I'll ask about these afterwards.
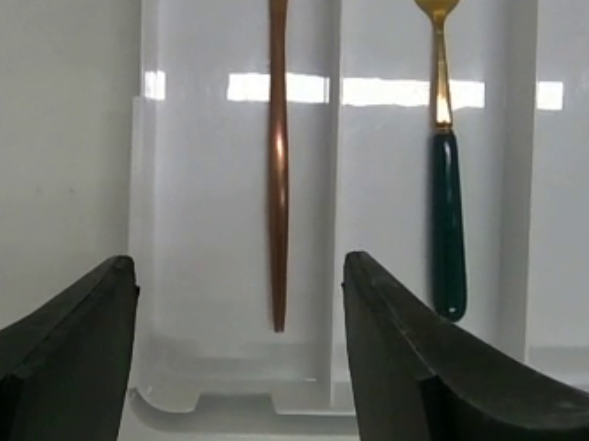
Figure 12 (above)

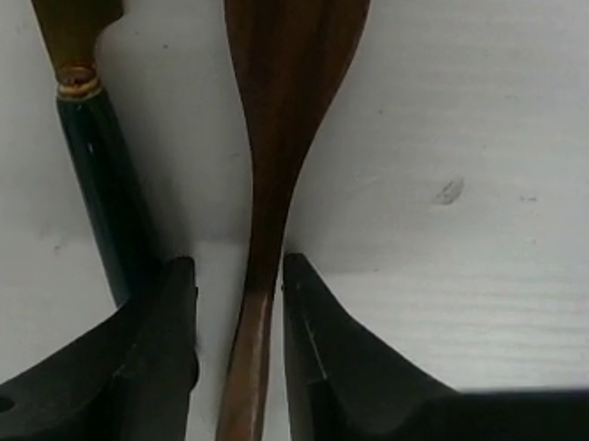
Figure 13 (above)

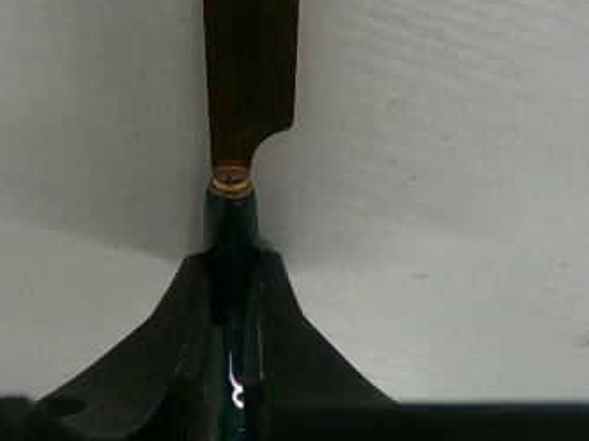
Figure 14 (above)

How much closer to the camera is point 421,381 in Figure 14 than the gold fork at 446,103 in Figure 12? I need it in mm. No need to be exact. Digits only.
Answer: 136
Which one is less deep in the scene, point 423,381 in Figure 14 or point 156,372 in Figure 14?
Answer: point 156,372 in Figure 14
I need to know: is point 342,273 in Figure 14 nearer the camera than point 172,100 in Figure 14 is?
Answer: No
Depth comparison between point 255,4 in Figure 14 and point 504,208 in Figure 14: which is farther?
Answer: point 504,208 in Figure 14
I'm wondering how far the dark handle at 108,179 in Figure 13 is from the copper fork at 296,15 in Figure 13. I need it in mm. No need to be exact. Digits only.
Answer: 49
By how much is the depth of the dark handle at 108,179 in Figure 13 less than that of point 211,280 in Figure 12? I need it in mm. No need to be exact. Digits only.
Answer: 181
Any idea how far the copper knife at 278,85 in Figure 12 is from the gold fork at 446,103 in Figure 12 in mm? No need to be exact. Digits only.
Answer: 75
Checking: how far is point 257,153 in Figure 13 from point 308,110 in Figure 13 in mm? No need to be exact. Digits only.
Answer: 13
